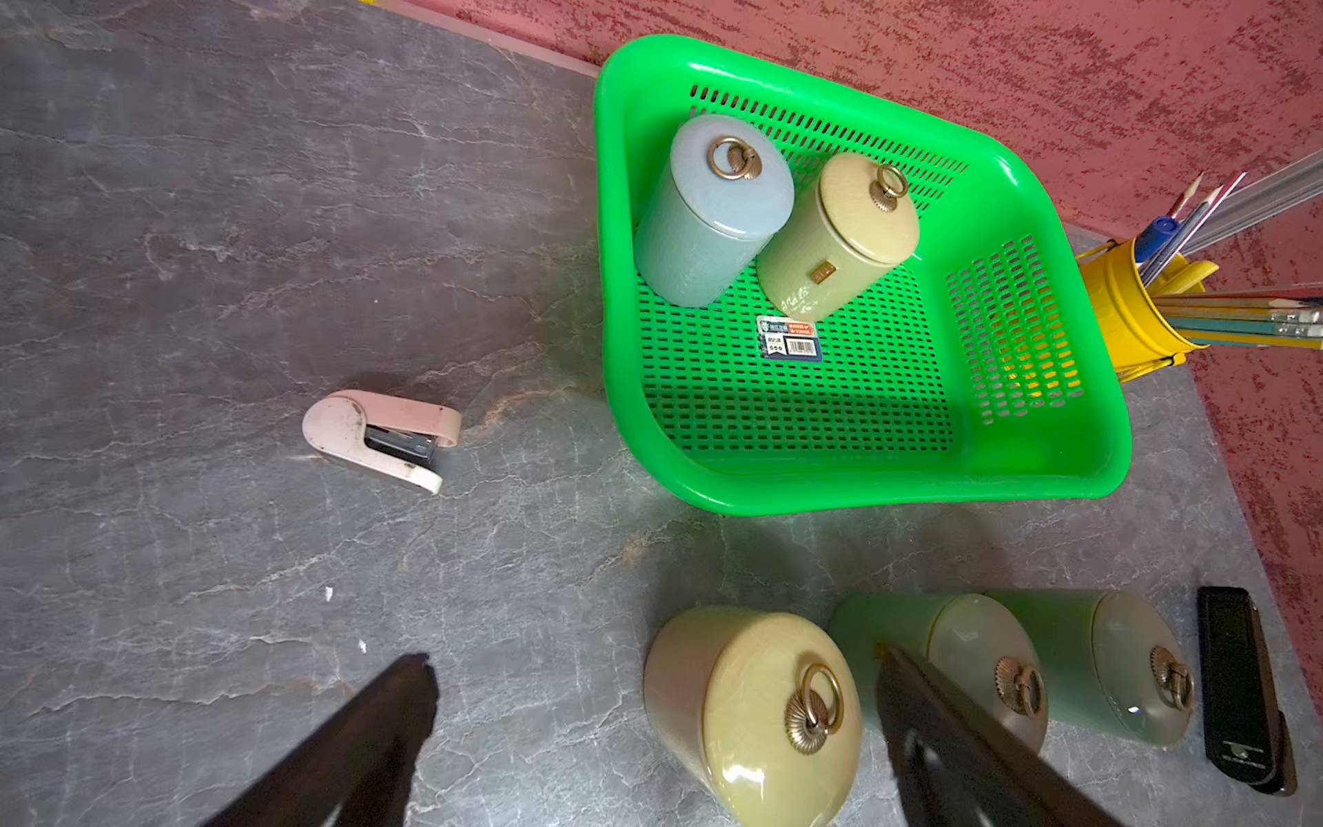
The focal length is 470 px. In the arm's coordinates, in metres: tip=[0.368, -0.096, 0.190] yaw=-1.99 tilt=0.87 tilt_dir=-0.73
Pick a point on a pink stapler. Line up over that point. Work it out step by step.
Pink stapler: pixel (380, 436)
Where the gripper would land: (544, 621)
Error right in the picture ≈ -0.091 m
Error up in the picture ≈ 0.083 m
Picture right, in the arm's axes = (cos(yaw), sin(yaw)) = (cos(-1.99), sin(-1.99)) = (-0.407, -0.913)
Picture up, in the arm's axes = (-sin(yaw), cos(yaw)) = (0.913, -0.407)
Move = error right × picture right + error up × picture up = -0.091 × (-0.407, -0.913) + 0.083 × (0.913, -0.407) = (0.113, 0.049) m
New position = tip + move = (0.368, -0.096) + (0.113, 0.049) = (0.481, -0.047) m
Distance to move = √(0.113² + 0.049²) = 0.123 m
Lined up before the move (within 0.02 m)? 0.123 ≥ 0.02, so no
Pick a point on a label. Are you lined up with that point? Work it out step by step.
Label: pixel (787, 336)
Where the gripper would land: (544, 621)
Error right in the picture ≈ 0.172 m
Error up in the picture ≈ 0.189 m
Picture right, in the arm's axes = (cos(yaw), sin(yaw)) = (cos(-1.99), sin(-1.99)) = (-0.407, -0.913)
Picture up, in the arm's axes = (-sin(yaw), cos(yaw)) = (0.913, -0.407)
Move = error right × picture right + error up × picture up = 0.172 × (-0.407, -0.913) + 0.189 × (0.913, -0.407) = (0.103, -0.234) m
New position = tip + move = (0.368, -0.096) + (0.103, -0.234) = (0.471, -0.330) m
Distance to move = √(0.103² + (-0.234)²) = 0.256 m
Lined up (within 0.02 m)? 0.256 ≥ 0.02, so no
